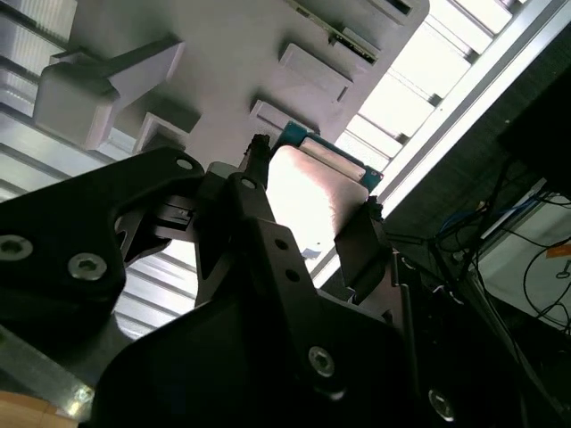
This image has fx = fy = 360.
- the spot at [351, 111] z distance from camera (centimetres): 28.8
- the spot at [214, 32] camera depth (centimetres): 26.0
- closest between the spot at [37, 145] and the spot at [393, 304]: spot at [393, 304]
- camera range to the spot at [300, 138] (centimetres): 13.1
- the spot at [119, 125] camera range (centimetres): 30.1
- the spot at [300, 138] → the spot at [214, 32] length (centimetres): 17.6
